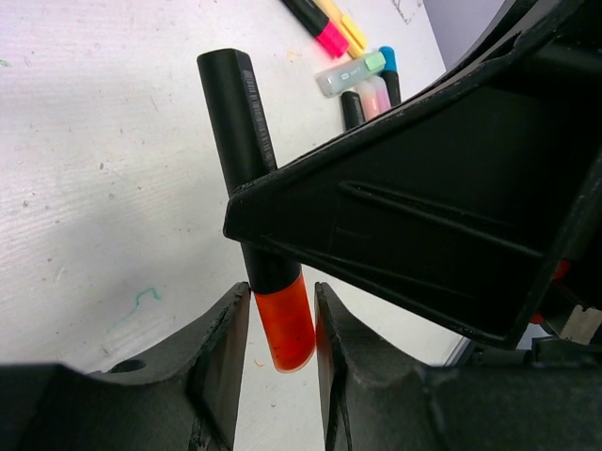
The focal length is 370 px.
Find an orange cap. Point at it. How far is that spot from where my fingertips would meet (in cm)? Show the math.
Where the fingertips would meet: pixel (286, 289), depth: about 14.8 cm
Orange cap: pixel (285, 314), depth: about 11.9 cm
Forward = object depth - fingertip depth = 11.9 - 14.8 = -2.9 cm
Right of the fingertips: about 0.1 cm
Down from the fingertips: about 0.4 cm
Distance = sqrt(forward^2 + right^2 + down^2) = sqrt((-2.9)^2 + 0.1^2 + 0.4^2) = 2.9 cm
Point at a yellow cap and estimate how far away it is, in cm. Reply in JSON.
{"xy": [358, 42], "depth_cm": 39.7}
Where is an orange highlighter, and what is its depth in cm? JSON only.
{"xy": [230, 89], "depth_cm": 10.3}
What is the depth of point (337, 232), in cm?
9.4
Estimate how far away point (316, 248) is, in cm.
9.7
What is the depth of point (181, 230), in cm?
24.1
